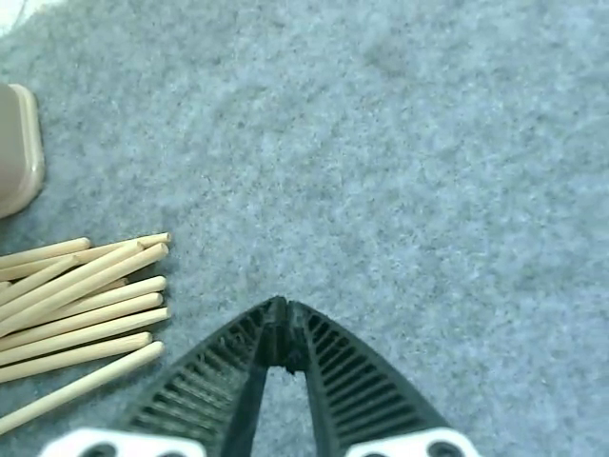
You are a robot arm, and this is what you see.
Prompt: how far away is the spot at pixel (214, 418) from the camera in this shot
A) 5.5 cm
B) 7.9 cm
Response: B

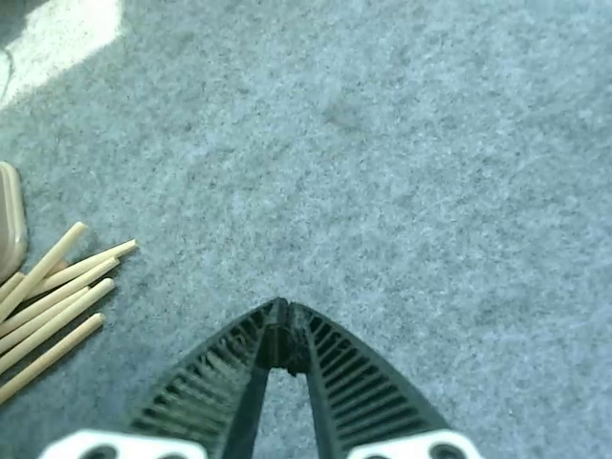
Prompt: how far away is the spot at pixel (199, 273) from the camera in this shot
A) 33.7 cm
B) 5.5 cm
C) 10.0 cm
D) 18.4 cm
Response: D

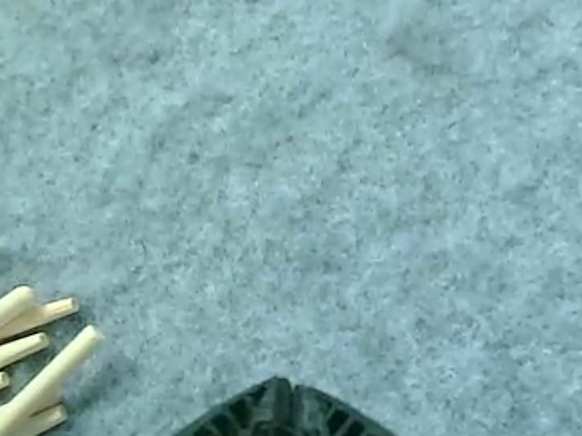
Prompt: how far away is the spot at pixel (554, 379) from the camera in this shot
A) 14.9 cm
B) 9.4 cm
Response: A

